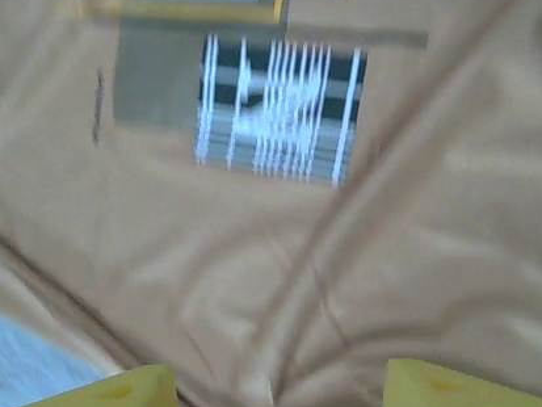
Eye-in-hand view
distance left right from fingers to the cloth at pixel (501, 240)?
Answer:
Right: 9.2 cm
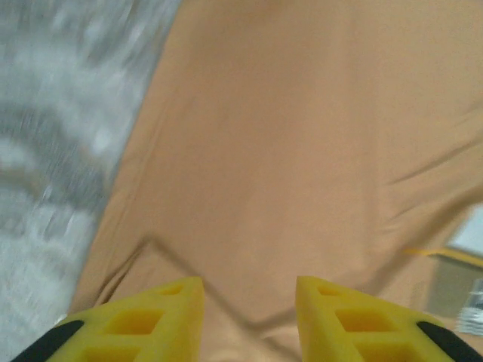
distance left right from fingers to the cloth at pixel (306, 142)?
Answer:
Right: 4.4 cm
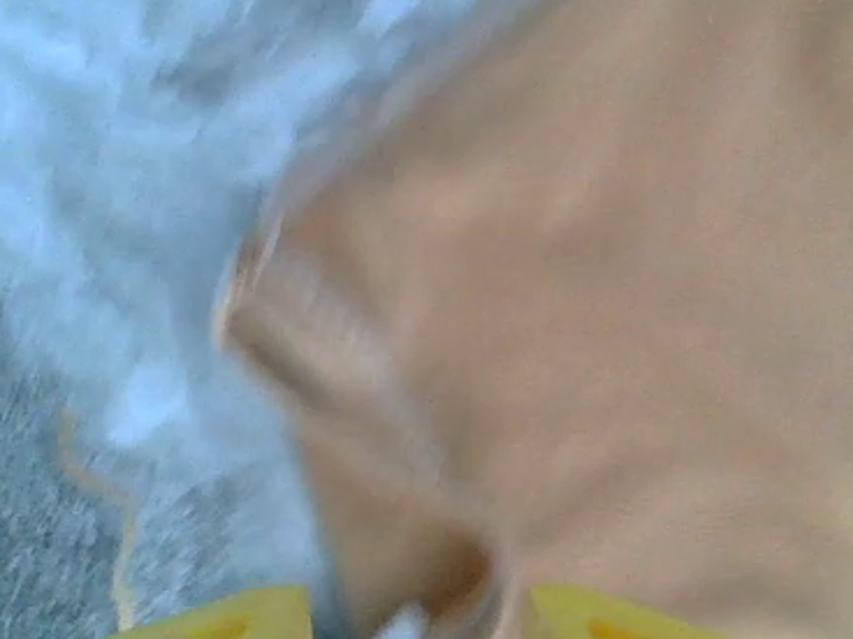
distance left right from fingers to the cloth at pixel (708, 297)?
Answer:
Right: 5.5 cm
